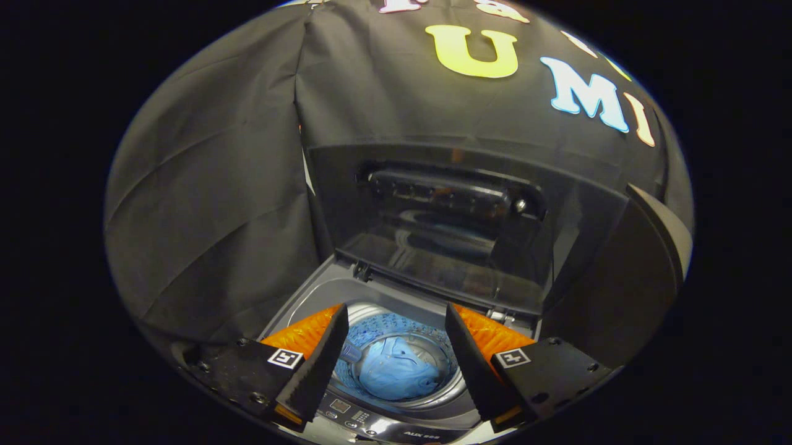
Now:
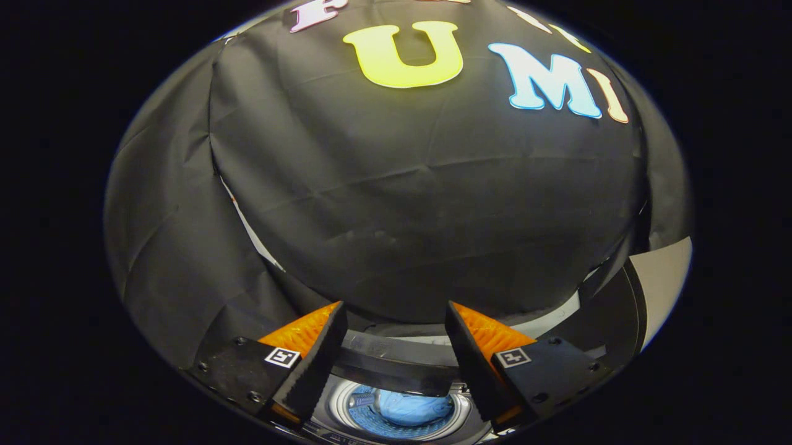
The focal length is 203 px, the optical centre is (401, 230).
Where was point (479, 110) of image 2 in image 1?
[525, 103]
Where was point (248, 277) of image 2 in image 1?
[287, 194]
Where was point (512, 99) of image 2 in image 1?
[553, 101]
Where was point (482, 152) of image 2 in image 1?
[522, 136]
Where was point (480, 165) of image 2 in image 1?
[518, 146]
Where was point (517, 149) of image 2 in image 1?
[550, 140]
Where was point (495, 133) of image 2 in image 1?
[535, 123]
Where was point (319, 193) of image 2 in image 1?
[379, 138]
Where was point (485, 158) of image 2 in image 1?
[523, 141]
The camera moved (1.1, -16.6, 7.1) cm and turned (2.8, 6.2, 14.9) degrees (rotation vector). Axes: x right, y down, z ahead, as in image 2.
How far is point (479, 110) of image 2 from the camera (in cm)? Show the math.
Match in image 1: (525, 103)
Lens distortion: too large to triangulate
Depth ≈ 43.0 cm
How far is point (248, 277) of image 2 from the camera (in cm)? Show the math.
Match in image 1: (287, 194)
Lens distortion: too large to triangulate
Depth ≈ 50.2 cm
